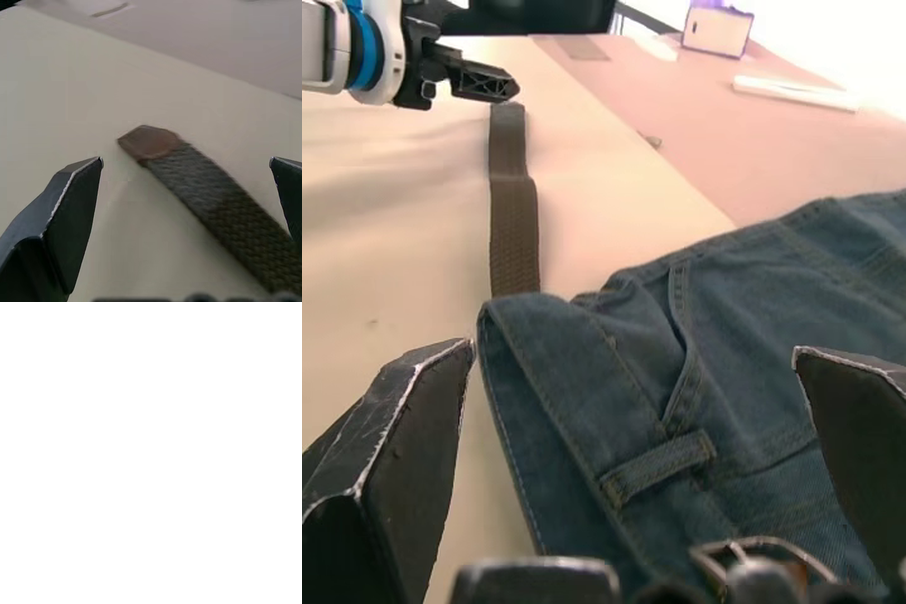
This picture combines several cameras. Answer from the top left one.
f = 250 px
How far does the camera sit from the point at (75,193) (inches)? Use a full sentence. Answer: The estimated depth of the point at (75,193) from the camera is 2.9 inches.
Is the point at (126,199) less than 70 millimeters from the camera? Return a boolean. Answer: false
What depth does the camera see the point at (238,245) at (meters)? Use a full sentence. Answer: The camera sees the point at (238,245) at a depth of 0.114 meters.
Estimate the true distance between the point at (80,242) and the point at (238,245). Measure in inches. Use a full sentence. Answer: Measured in 3D, the distance from the point at (80,242) to the point at (238,245) is 3.0 inches.
